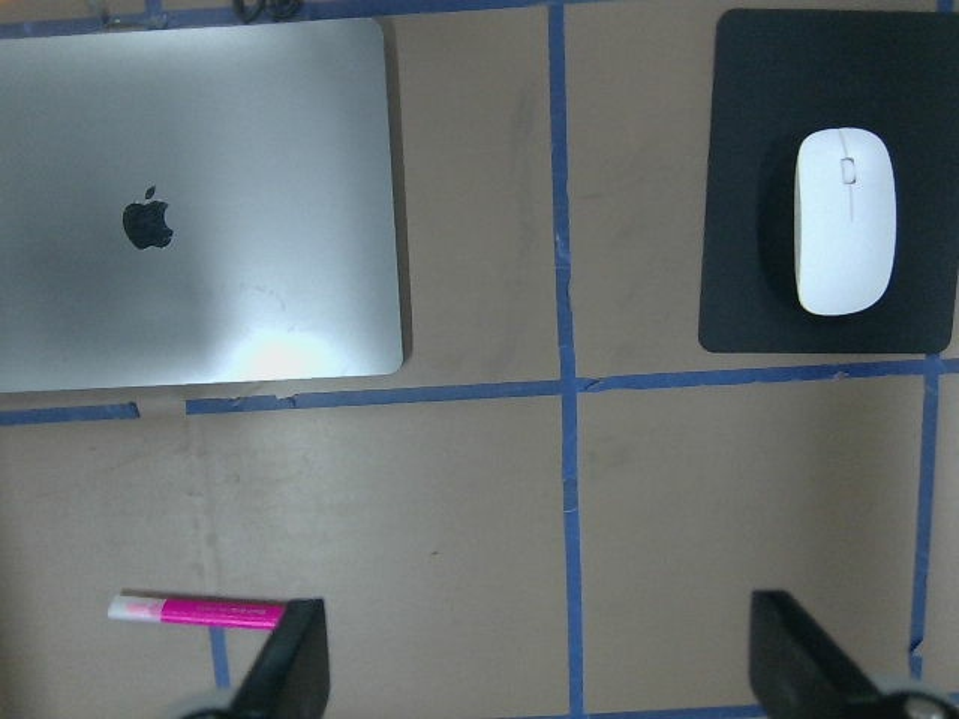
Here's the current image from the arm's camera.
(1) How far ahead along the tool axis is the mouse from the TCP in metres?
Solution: Approx. 0.268 meters
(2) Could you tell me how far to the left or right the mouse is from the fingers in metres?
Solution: 0.202 meters right
